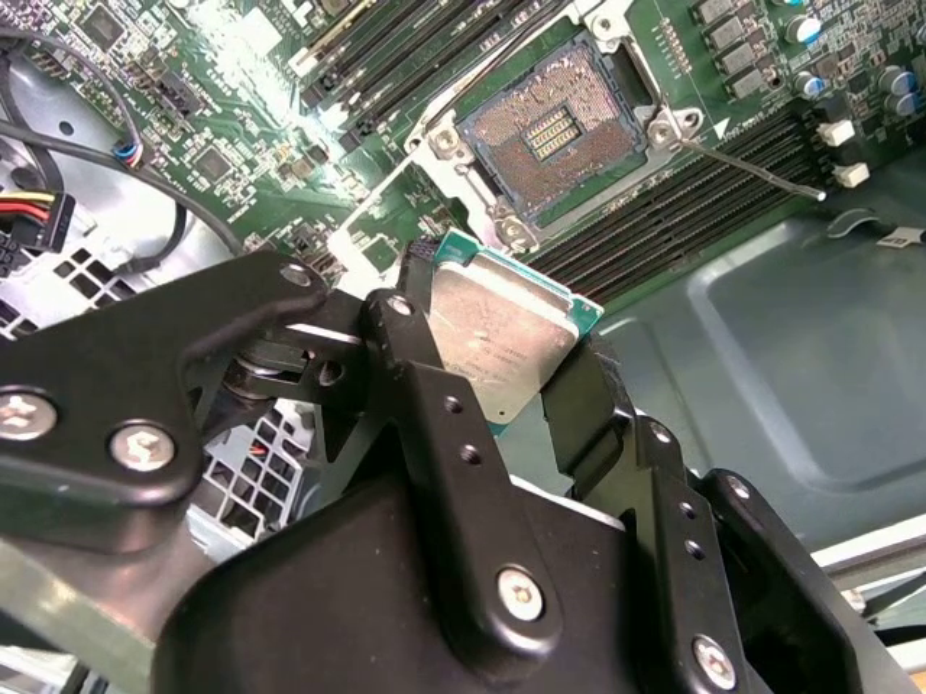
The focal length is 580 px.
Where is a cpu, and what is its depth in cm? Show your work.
Pixel: (499, 337)
Edge pixels: (432, 272), (552, 373)
Size in the image = √((552 - 432)² + (373 - 272)²) = 157 px
Physical size ≈ 4.2 cm
Depth = focal length × physical size / size in the image = 580 × 4.2 / 157 = 15.5 cm
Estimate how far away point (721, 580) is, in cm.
8.5
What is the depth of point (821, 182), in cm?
23.3
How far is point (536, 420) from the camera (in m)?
0.263
